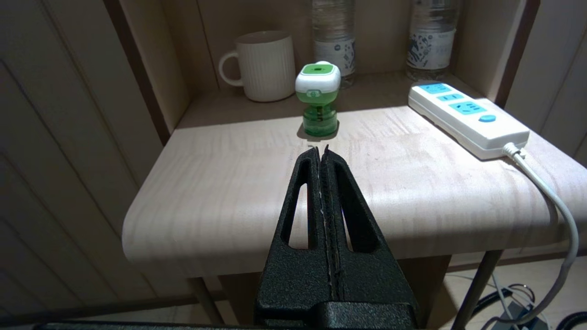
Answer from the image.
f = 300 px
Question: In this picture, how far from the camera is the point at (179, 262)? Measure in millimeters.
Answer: 301 mm or so.

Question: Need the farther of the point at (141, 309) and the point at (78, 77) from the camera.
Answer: The point at (141, 309) is farther.

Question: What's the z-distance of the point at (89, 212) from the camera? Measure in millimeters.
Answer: Maybe 734 mm.

